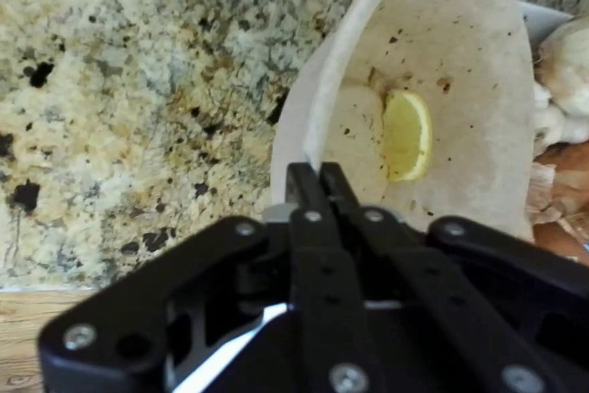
In reality, the lemon slice is 2 centimetres wide.
Measured end to end, the lemon slice is approximately 4 centimetres.
The depth of the lemon slice is 24 centimetres.
